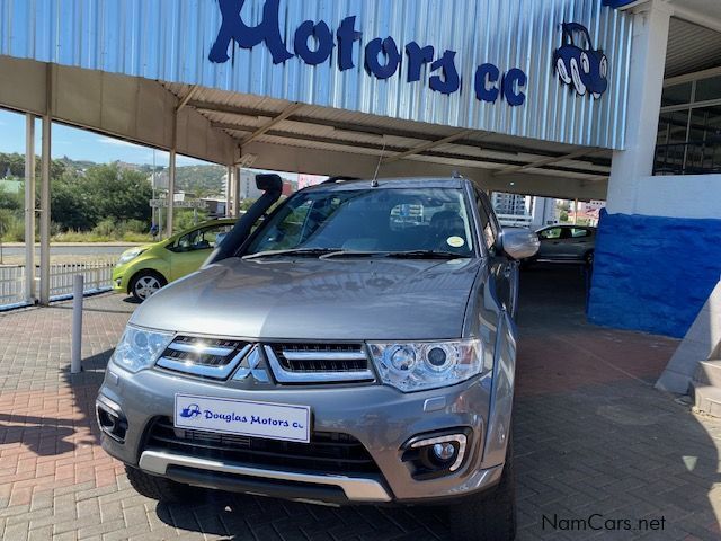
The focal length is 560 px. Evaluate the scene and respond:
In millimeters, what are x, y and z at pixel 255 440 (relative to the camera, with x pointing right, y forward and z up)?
(-415, 2213, -669)

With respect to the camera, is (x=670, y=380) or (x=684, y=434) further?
(x=670, y=380)

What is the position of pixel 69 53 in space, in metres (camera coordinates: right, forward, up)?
(-3.08, 5.94, 2.29)

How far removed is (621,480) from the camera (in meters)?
3.37

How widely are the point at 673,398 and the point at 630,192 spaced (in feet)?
15.4

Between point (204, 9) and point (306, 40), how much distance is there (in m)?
1.27

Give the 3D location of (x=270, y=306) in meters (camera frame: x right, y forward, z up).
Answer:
(-0.38, 2.37, -0.15)

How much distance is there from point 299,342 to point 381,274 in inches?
29.6

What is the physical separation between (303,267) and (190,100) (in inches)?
426

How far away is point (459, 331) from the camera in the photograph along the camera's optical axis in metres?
2.21

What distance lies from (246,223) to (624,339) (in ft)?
19.8

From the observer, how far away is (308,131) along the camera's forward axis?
1606 centimetres

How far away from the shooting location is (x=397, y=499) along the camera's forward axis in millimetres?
2105

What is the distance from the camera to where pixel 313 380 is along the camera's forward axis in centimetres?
215

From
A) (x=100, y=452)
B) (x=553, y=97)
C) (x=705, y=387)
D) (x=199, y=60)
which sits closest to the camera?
(x=100, y=452)

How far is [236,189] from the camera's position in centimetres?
1889

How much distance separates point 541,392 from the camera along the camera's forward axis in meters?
5.13

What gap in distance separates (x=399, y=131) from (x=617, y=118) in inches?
270

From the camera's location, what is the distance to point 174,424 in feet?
7.38

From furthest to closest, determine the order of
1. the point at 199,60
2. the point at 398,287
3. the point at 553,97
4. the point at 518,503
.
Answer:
the point at 553,97 → the point at 199,60 → the point at 518,503 → the point at 398,287

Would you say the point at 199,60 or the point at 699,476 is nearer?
the point at 699,476

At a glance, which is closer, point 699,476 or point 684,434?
point 699,476

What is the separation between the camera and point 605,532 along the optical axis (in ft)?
9.10
